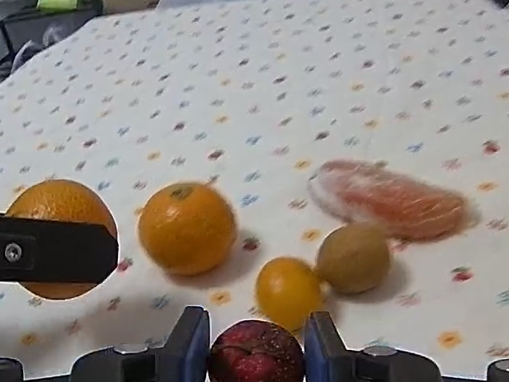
### need width of the orange at (186, 224)
I need it in inches.
roughly 1.5 inches

### From where this photo was taken, how far away is the orange at (186, 224), in inches?
roughly 9.2 inches

